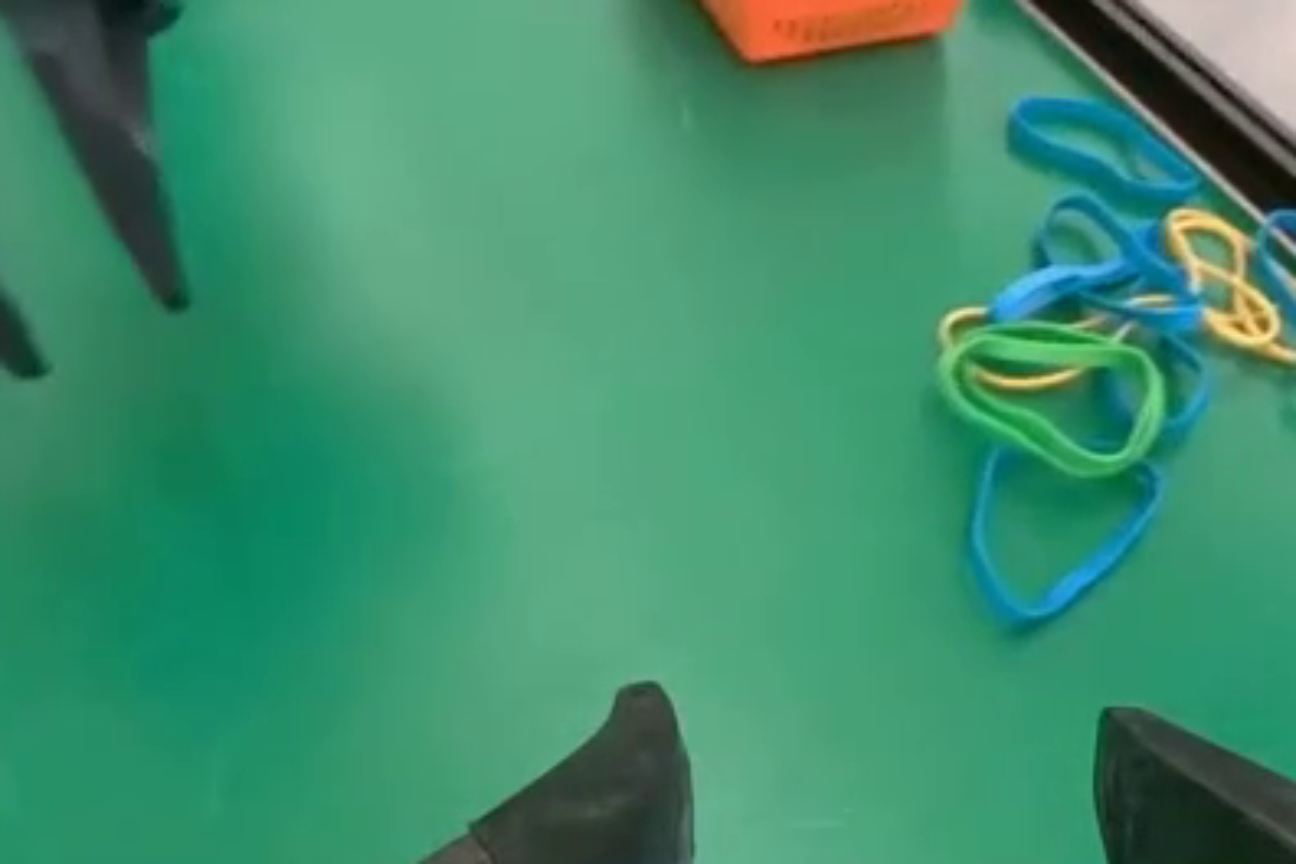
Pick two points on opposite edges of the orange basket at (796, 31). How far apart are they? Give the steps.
Physical size ~ 9.5 cm
Opposite edges: (711, 14), (954, 14)
Apparent size = 954 - 711 = 243 px
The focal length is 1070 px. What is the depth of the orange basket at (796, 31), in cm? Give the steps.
Distance = focal length * physical size / apparent size = 1070 * 9.5 / 243 = 41.8 cm
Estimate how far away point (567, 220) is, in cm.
34.3
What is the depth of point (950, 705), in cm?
25.8
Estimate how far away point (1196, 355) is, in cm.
32.3
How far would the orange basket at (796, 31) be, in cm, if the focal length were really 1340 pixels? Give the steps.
Distance = focal length * physical size / apparent size = 1340 * 9.5 / 243 = 52.4 cm
